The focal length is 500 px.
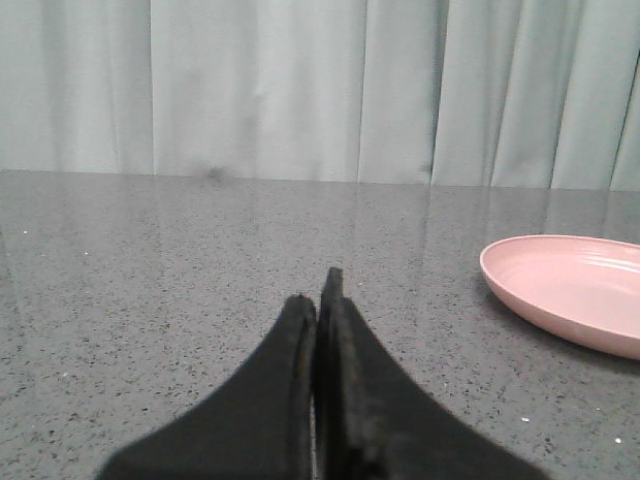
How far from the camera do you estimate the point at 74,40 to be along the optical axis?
72.4 centimetres

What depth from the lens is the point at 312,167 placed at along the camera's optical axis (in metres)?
0.796

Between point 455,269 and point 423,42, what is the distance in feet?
1.344

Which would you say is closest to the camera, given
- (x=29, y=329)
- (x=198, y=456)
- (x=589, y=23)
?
(x=198, y=456)

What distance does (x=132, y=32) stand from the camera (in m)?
0.721

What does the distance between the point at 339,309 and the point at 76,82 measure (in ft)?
2.530

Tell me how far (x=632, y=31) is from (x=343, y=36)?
0.419 metres

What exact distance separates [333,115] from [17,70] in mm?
466

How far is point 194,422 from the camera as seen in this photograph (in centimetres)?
6.8

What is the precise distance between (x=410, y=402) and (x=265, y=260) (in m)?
0.406

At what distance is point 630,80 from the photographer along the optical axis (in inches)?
29.43

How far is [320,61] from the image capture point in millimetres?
736

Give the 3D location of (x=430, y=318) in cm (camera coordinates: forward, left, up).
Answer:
(37.5, -8.2, -5.8)

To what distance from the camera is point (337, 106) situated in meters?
0.759

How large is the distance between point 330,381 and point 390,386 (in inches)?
0.82

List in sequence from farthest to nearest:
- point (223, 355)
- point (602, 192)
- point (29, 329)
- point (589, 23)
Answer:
1. point (602, 192)
2. point (589, 23)
3. point (29, 329)
4. point (223, 355)

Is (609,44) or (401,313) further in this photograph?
(609,44)

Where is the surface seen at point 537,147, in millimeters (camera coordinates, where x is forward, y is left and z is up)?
(791, -341, 146)

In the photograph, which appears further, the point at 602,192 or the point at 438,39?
the point at 602,192

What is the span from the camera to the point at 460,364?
31.7 centimetres

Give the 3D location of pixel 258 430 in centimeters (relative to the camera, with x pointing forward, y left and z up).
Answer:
(6.6, 0.8, -2.4)

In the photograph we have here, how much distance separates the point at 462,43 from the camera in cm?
72.1

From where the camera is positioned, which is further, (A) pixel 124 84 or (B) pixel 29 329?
(A) pixel 124 84
